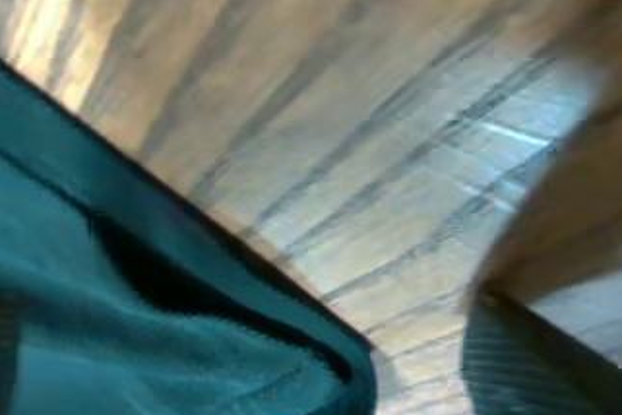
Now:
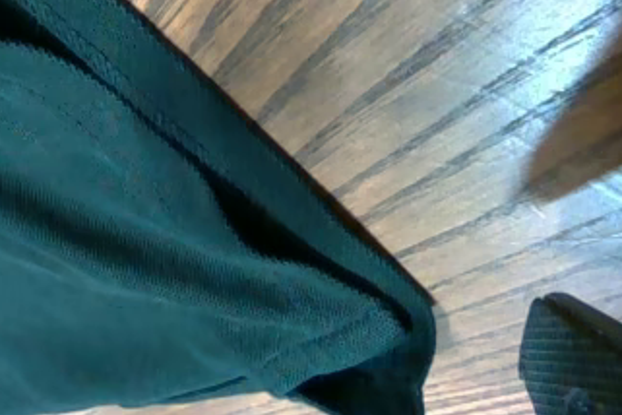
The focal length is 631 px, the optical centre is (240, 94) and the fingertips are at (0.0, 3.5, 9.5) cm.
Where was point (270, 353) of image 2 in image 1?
[206, 409]
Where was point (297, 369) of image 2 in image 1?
out of view
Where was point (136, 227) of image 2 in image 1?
[41, 282]
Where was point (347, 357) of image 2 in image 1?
[286, 412]
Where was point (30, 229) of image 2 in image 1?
out of view
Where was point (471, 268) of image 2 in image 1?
[405, 310]
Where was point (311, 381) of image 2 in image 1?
out of view
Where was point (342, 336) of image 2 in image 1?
[276, 390]
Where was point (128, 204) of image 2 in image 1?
[27, 257]
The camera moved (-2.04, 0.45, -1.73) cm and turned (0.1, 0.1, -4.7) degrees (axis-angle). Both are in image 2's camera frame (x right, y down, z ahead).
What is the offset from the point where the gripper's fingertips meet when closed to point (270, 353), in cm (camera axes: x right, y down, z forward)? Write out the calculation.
Match in image 1: (206, 409)
Lens distortion: small
With the camera's turn undone = (206, 409) rotated by (-0.1, -0.1, 4.7) degrees = (179, 407)
Shift in x = 179 − 270 = -91 px
Pixels from centre = 179 − 240 = -61 px
Depth = (focal length × move right − pixels from centre × move ahead) / shift = (631 × (-2.04) − (-61) × (-1.73)) / (-91) = (-1287.24 − 105.53) / (-91) = -1392.77 / (-91) = 15.3 cm
Right of the camera = (x − centre x) × depth / focal length = (270 − 240) × 15.3 / 631 = 0.7 cm
Down from the camera = (y − centre y) × depth / focal length = (353 − 94) × 15.3 / 631 = 6.3 cm
Offset = (right, down, depth) − fingertips = (0.7, 6.3, 15.3) − (0.0, 3.5, 9.5) = (0.7, 2.8, 5.8) cm
Between the fingers? no
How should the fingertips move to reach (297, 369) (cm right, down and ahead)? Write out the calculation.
Match in image 1: out of view, so can't triangulate
Depth by eye ≈ 15.4 cm
Right of the camera = (x − centre x) × depth / focal length = (297 − 240) × 15.4 / 631 = 1.4 cm
Down from the camera = (y − centre y) × depth / focal length = (369 − 94) × 15.4 / 631 = 6.7 cm
Offset = (right, down, depth) − fingertips = (1.4, 6.7, 15.4) − (0.0, 3.5, 9.5) = (1.4, 3.2, 5.9) cm
Between the fingers? no
